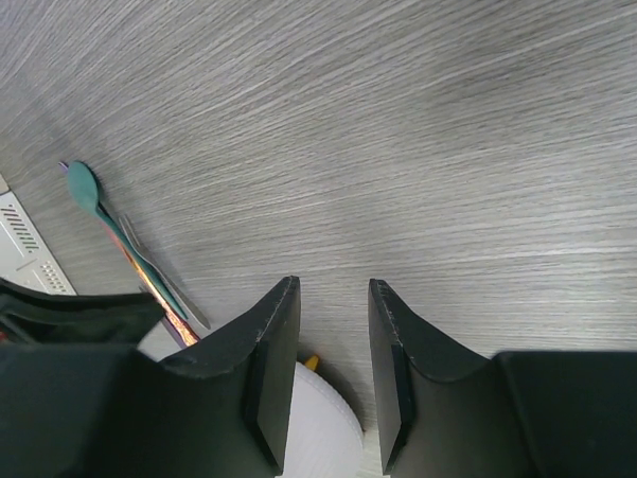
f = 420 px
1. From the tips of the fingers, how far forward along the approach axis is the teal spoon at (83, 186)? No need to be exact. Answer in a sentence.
In the gripper's forward direction, the gap from the tips to the teal spoon at (83, 186) measures 18 cm.
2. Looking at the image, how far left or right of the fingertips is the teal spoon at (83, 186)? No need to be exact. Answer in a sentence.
With respect to the gripper tips, the lateral displacement of the teal spoon at (83, 186) is 22 cm left.
